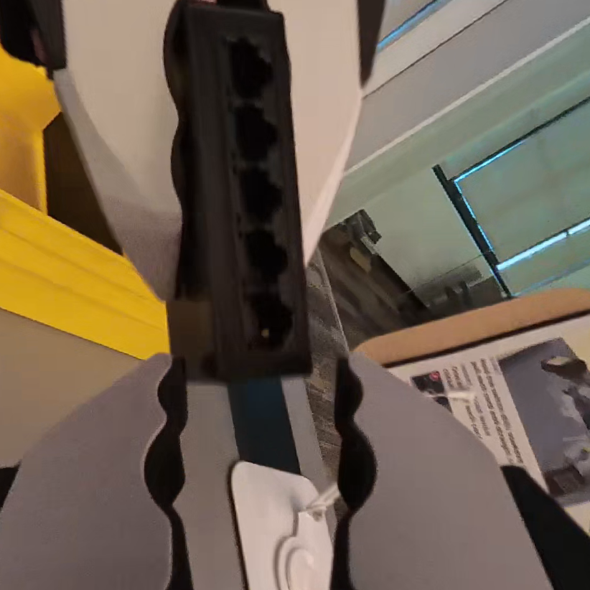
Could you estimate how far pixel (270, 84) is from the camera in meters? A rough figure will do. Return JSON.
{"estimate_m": 0.14}
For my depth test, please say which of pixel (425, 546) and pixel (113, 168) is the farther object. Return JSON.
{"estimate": "pixel (113, 168)"}
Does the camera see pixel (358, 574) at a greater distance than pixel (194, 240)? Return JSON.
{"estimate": false}
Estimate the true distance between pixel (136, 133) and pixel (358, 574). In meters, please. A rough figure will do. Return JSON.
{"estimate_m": 0.11}
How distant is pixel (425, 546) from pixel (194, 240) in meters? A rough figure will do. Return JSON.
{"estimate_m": 0.09}
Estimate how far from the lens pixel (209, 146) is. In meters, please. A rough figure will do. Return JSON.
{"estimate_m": 0.13}
